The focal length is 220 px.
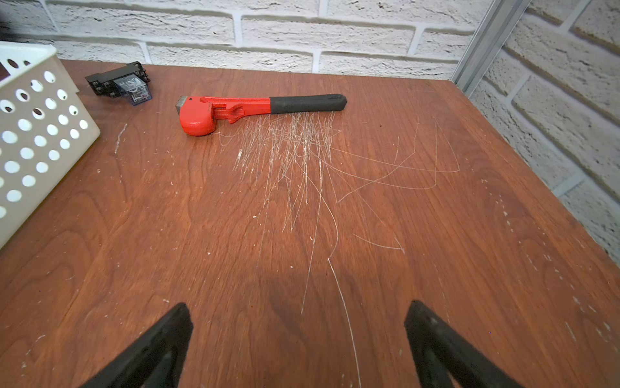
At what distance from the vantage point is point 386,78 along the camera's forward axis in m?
0.360

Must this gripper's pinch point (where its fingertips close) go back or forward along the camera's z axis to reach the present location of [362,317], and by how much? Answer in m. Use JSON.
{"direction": "forward", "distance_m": 0.054}

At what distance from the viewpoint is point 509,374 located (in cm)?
13.4

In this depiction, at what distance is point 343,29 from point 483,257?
1.209 feet

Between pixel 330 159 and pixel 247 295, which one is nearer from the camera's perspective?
pixel 247 295

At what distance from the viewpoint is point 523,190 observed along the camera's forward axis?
22.8 cm

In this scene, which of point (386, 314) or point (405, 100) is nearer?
point (386, 314)

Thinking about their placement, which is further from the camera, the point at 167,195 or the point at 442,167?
the point at 442,167

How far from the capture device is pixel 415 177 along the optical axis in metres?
0.230

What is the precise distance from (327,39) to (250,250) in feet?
1.201

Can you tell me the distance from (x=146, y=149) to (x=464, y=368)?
29.0cm

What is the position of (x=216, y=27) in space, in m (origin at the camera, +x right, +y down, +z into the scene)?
(-0.139, -0.255, 0.367)

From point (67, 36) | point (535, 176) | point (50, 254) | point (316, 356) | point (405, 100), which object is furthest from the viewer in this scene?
point (67, 36)

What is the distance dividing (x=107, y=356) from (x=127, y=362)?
0.347ft

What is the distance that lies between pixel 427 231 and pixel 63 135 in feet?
1.122

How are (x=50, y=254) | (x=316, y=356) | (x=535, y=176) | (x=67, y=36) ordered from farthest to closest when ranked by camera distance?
1. (x=67, y=36)
2. (x=535, y=176)
3. (x=50, y=254)
4. (x=316, y=356)

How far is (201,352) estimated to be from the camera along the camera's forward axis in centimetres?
13.3

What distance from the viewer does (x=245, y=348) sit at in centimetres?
13.6

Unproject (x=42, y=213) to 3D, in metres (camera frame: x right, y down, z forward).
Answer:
(-0.221, 0.020, 0.187)

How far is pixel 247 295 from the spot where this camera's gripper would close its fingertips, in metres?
0.071

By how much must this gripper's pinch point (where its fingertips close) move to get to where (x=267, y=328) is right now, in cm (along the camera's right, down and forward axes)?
(-1.9, 3.5, 4.8)

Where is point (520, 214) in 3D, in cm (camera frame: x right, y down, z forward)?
(21.2, 2.3, 20.9)

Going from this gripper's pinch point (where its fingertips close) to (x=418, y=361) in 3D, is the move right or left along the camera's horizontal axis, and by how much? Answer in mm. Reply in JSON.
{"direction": "right", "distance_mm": 49}

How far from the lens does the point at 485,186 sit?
9.01 inches

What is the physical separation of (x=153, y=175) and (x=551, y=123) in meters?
0.491

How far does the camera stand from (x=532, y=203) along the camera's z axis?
0.714 feet

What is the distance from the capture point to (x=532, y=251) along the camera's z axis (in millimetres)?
185
